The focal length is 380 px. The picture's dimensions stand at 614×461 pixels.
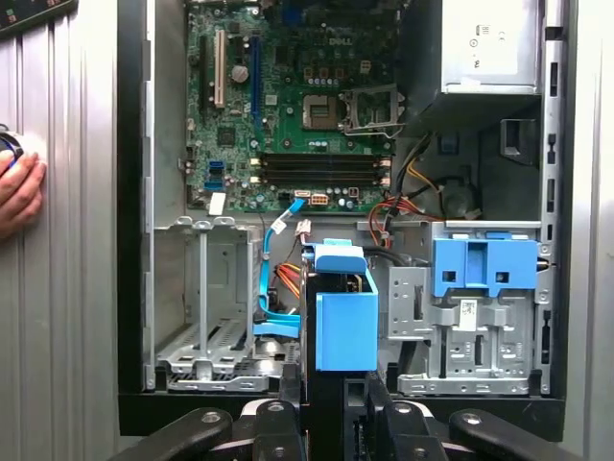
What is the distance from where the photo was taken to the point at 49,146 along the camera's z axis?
18.36 inches

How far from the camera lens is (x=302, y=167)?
44.1 centimetres

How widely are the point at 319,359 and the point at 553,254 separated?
26.3cm

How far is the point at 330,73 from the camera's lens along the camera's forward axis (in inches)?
17.39

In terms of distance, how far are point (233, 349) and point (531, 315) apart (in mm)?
257

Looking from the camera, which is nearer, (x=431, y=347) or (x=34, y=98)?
(x=431, y=347)

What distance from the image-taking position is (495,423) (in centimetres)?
10.2

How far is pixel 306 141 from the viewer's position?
0.445m

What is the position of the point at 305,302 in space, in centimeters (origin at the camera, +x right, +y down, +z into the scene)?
(-0.1, 2.3, 13.4)

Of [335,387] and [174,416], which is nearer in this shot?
[335,387]

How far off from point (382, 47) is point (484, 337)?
332 mm

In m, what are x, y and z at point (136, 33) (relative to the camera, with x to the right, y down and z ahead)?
(-0.132, -0.157, 0.290)

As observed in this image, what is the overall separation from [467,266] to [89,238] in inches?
17.02

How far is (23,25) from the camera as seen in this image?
46.0 centimetres

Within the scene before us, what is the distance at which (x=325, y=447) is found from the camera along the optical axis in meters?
0.127

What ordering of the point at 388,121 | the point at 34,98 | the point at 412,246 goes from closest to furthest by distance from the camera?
the point at 412,246, the point at 388,121, the point at 34,98

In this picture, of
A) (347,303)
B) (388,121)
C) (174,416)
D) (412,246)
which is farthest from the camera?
(388,121)

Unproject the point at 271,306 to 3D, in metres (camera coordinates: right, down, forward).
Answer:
(-0.040, 0.080, 0.430)

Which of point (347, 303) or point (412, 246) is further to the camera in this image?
point (412, 246)

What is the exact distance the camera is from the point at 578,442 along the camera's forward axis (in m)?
0.475

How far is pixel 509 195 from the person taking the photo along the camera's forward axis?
1.191 feet

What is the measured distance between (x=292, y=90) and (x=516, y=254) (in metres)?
0.298

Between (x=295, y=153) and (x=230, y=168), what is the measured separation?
0.257ft
